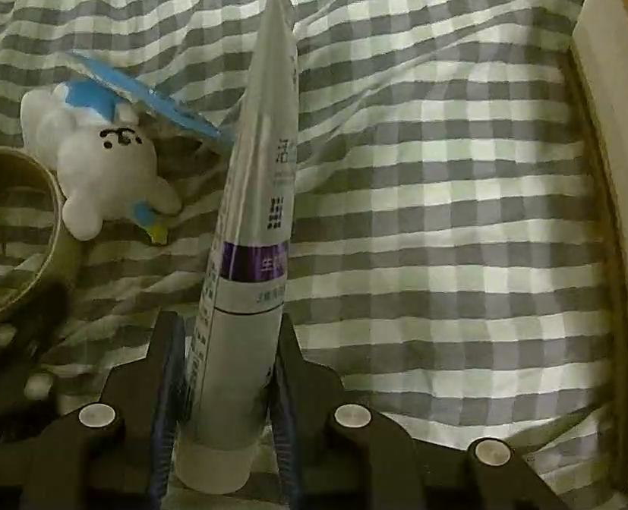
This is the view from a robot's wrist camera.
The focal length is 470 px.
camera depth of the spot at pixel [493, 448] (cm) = 7.6
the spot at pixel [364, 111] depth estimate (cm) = 17.5
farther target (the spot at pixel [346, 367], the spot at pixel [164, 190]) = spot at pixel [164, 190]
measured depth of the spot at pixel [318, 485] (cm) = 7.2
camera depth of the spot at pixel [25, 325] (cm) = 12.7
